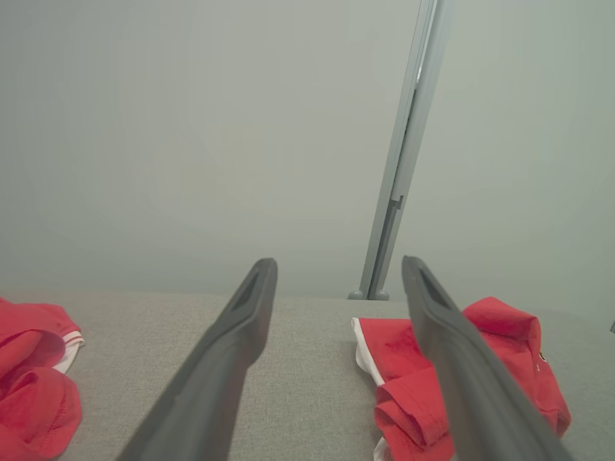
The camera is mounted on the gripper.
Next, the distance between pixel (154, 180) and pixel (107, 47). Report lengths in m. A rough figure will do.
0.23

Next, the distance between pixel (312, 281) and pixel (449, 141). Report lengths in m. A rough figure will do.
0.47

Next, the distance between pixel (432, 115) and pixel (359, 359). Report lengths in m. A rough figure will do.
0.59

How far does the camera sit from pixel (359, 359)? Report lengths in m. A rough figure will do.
0.33

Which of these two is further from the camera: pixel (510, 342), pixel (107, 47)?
pixel (107, 47)

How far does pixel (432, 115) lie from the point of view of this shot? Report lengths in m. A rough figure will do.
0.70

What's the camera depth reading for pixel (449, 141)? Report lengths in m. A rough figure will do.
0.72

